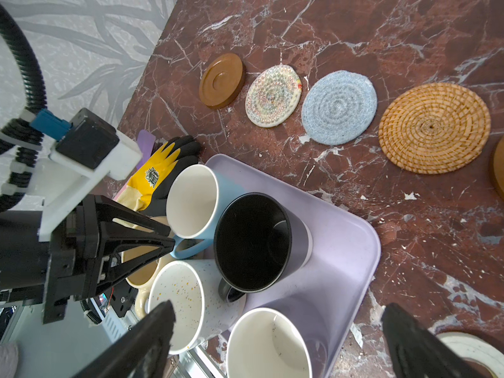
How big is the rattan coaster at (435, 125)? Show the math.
Real size ~ 10.6 cm
Edges: (434, 83), (434, 173)
Size in the image = 173 - 83 = 90 px
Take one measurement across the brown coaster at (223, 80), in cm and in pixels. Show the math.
Real size ~ 11.1 cm
Edges: (209, 107), (236, 54)
Size in the image = sqrt((236 - 209)**2 + (107 - 54)**2) = 59 px
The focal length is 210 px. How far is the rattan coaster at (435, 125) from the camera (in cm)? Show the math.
Distance = focal length * real size / size in the image = 210 * 10.6 / 90 = 24.7 cm
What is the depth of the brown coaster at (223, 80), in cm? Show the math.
Distance = focal length * real size / size in the image = 210 * 11.1 / 59 = 39.5 cm
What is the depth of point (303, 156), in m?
0.319
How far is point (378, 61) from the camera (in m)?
0.299
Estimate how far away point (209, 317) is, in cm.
22.6
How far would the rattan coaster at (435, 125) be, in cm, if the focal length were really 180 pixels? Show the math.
Distance = focal length * real size / size in the image = 180 * 10.6 / 90 = 21.2 cm
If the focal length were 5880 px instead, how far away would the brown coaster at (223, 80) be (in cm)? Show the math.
Distance = focal length * real size / size in the image = 5880 * 11.1 / 59 = 1106.2 cm
